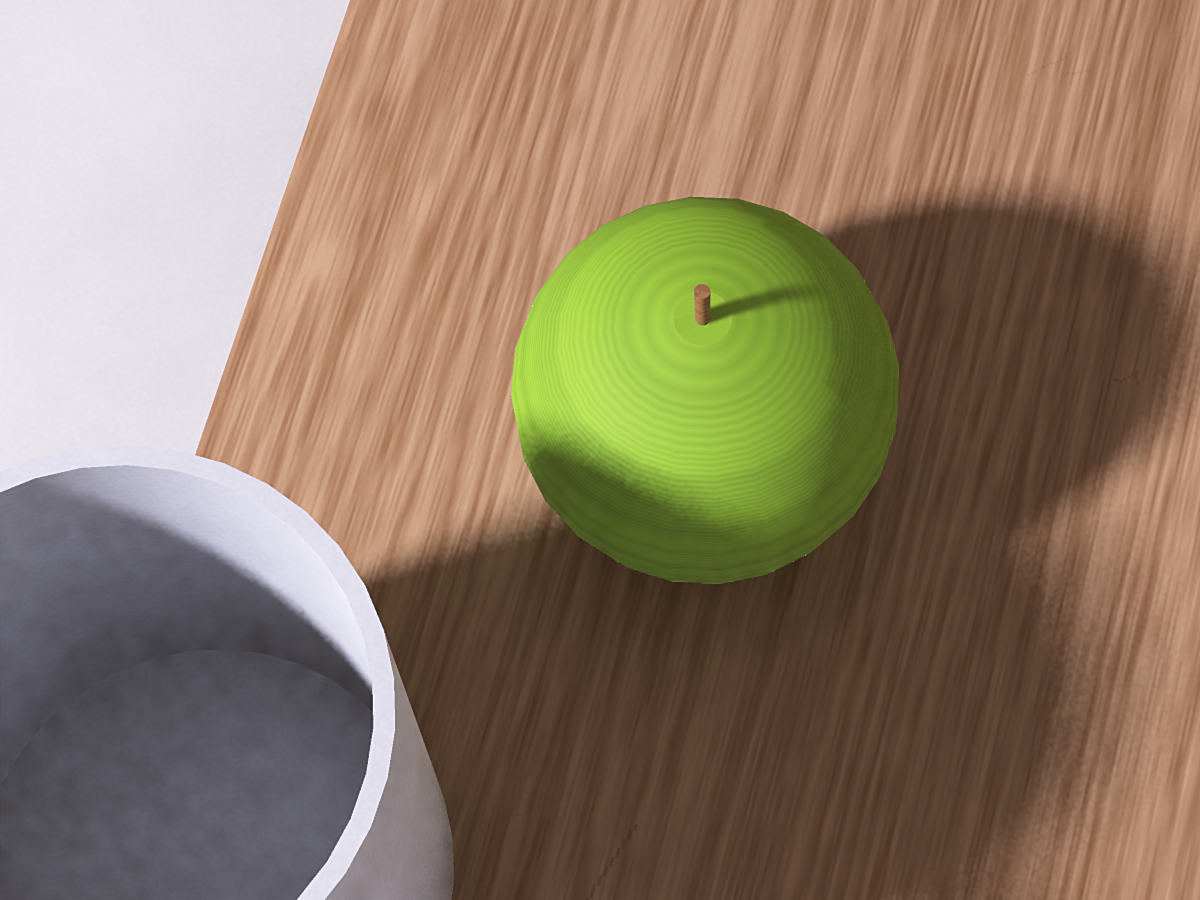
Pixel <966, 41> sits 0.552 m from the camera.
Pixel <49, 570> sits 0.461 m from the camera.
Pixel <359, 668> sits 0.478 m from the camera.
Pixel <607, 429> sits 0.471 m from the camera.
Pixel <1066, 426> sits 0.524 m from the camera.
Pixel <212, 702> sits 0.508 m from the camera.
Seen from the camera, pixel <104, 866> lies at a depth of 0.498 m.
